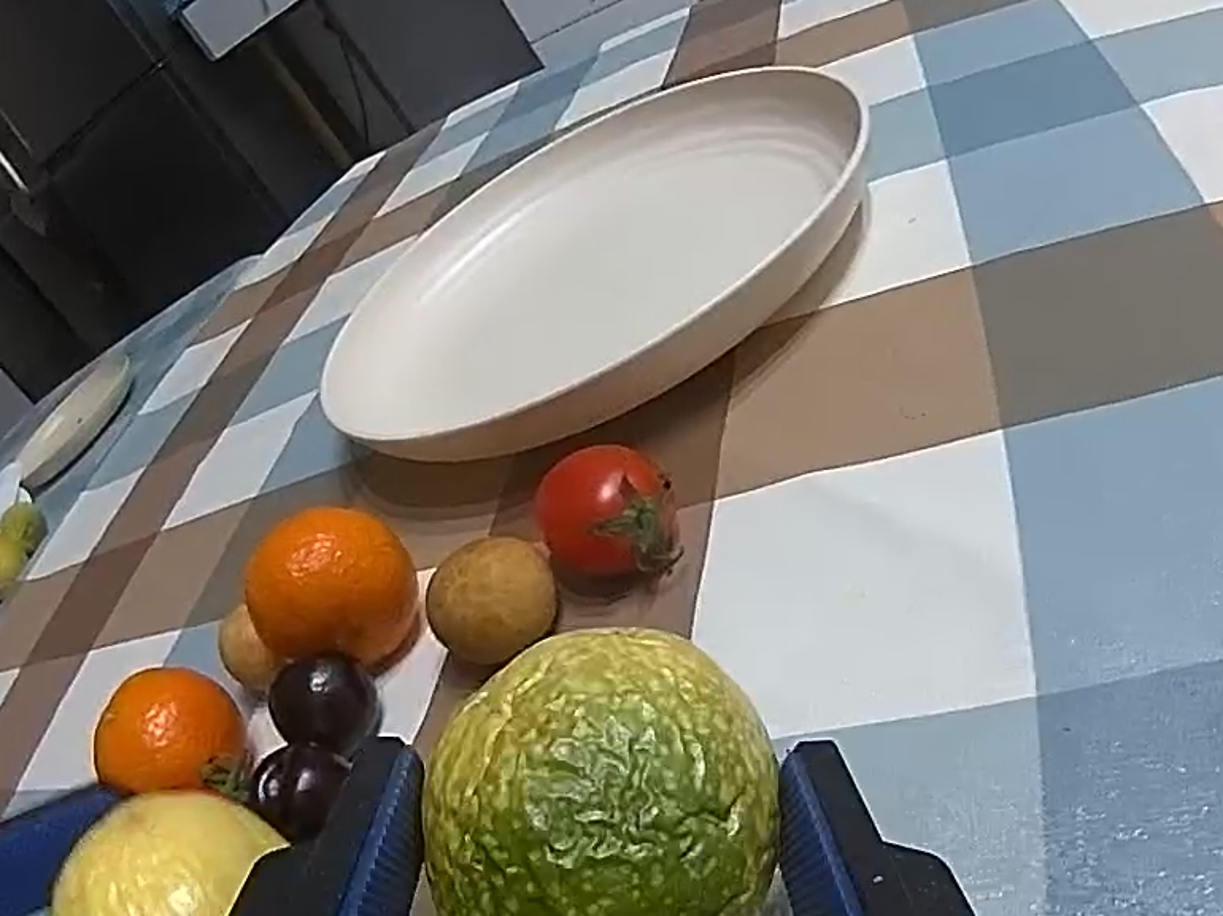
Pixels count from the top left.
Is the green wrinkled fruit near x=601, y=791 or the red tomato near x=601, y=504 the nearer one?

The green wrinkled fruit

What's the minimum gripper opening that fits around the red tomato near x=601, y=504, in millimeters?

30 mm

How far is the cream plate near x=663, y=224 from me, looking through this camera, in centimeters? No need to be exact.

33 cm

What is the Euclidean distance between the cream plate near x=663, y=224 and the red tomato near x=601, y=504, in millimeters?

164 mm

